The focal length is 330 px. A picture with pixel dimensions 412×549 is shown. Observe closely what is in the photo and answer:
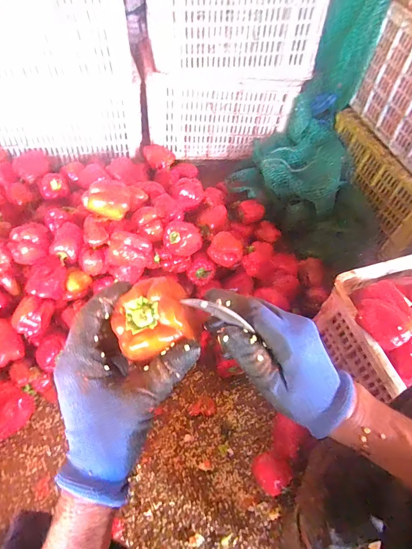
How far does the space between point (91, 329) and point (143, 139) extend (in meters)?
1.153

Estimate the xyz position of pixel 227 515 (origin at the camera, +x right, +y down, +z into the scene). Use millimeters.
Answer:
(45, 509, 691)

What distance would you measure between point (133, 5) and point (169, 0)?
1.150ft

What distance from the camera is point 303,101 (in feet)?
3.845

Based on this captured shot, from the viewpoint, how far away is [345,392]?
0.302 metres

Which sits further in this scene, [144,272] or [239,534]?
[144,272]

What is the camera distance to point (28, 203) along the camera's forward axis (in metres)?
1.027

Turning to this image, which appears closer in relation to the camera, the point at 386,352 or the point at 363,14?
the point at 386,352

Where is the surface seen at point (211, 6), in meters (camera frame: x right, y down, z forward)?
(0.014, -0.765, 0.950)

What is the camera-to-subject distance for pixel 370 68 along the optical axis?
42.60 inches

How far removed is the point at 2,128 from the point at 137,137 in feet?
1.402

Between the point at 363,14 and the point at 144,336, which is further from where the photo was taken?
the point at 363,14

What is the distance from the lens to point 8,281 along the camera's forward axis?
2.718 feet

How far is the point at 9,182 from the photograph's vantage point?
1.058 m

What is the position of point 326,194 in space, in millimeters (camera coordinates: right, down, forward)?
(397, -263, 1095)

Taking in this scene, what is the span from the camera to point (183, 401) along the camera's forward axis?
820 mm

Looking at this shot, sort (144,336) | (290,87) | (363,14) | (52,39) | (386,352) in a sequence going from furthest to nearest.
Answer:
(290,87), (363,14), (52,39), (386,352), (144,336)

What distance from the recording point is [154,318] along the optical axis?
27.4 centimetres

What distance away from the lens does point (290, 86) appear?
3.761ft

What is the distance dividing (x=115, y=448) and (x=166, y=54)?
1.140m

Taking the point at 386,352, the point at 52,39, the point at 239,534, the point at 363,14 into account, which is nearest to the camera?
the point at 386,352

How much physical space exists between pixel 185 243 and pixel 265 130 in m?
0.706

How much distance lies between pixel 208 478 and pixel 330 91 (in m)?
1.261
